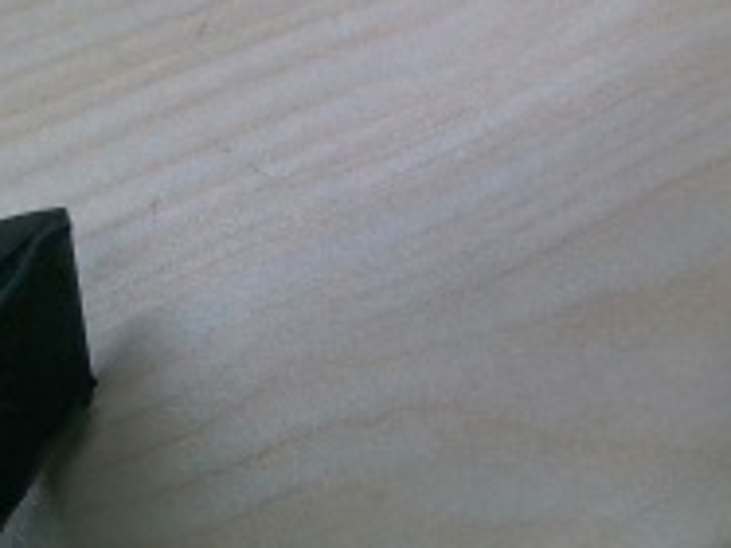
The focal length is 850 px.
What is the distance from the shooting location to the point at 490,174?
0.368 feet

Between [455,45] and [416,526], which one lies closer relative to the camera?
[416,526]

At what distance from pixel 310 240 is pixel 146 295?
0.022m

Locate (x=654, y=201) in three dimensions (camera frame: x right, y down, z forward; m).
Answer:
(0.038, -0.010, 0.110)

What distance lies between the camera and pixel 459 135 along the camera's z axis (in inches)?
4.51

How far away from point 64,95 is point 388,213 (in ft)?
0.161

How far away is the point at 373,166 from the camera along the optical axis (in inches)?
4.46

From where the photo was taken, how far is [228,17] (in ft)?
0.404

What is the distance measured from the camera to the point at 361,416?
4.01 inches

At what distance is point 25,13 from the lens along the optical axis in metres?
0.125

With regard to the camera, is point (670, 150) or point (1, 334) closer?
point (1, 334)

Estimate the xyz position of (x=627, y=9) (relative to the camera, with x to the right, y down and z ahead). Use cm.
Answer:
(3.9, -3.9, 12.1)

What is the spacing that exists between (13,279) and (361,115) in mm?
54

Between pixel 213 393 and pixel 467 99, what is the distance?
5.2 centimetres

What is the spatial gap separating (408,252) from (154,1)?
0.180ft

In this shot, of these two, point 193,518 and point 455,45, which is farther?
point 455,45

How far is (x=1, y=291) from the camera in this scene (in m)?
0.076

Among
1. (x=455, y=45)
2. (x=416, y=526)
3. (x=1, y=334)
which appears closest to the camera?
(x=1, y=334)

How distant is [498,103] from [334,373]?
0.044 m

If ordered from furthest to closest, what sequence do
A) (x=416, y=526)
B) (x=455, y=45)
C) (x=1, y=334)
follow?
(x=455, y=45), (x=416, y=526), (x=1, y=334)

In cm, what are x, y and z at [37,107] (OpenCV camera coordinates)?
(-4.6, -2.3, 11.9)

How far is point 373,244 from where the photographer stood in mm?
110

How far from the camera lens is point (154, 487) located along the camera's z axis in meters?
0.100
